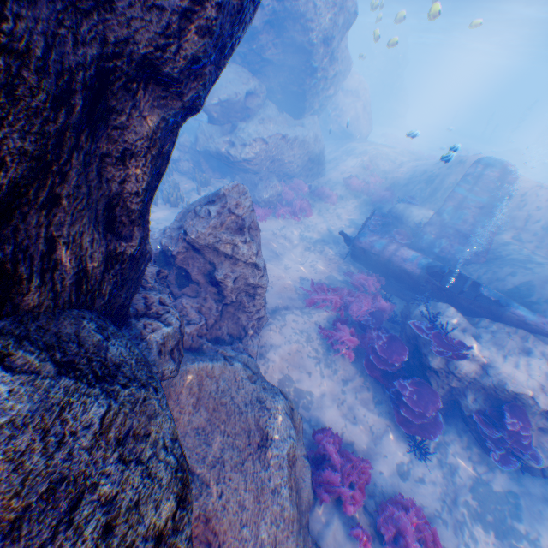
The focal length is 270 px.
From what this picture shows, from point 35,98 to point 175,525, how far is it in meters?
3.06

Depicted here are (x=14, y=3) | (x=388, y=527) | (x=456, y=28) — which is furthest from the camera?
(x=456, y=28)

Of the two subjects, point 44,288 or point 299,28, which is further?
point 299,28

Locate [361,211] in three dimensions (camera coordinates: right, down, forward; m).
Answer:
(5.25, -3.76, 16.38)

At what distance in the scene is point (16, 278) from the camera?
1922mm

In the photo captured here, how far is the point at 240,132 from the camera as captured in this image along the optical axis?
13172mm

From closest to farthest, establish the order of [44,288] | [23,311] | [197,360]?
[23,311] < [44,288] < [197,360]

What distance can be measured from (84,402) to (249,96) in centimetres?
1599

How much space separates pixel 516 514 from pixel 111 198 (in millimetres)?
10474

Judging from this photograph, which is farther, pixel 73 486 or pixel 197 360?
pixel 197 360

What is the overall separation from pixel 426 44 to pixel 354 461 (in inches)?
2882

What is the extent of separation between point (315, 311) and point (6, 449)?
8.87 m

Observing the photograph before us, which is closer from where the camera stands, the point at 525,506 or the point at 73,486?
the point at 73,486

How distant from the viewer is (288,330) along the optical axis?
8750 mm

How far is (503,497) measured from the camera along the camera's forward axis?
263 inches

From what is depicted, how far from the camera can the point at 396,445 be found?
24.1ft

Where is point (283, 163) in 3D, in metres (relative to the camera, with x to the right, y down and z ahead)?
(0.53, -6.02, 14.88)

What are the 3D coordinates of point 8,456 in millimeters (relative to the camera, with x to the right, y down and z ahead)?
(-1481, 1022, 1531)

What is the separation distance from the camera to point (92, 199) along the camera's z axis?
8.69 ft

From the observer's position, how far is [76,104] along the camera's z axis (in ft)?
7.02

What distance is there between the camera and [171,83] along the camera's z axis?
294 centimetres

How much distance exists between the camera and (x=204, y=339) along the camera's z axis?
237 inches

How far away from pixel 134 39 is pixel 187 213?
4373 mm
